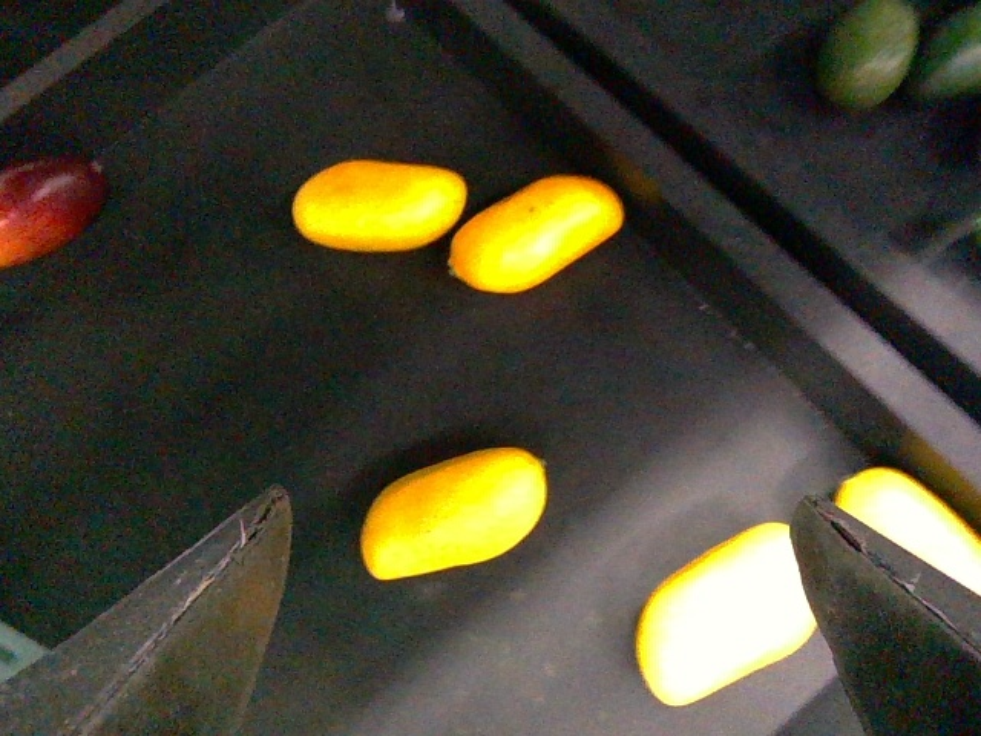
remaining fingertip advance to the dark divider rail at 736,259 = 25.9 cm
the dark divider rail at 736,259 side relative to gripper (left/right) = Right
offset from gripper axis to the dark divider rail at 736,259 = Right 13.2 cm / down 4.7 cm
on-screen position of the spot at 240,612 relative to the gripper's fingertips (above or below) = Below
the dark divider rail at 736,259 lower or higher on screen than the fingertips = Higher
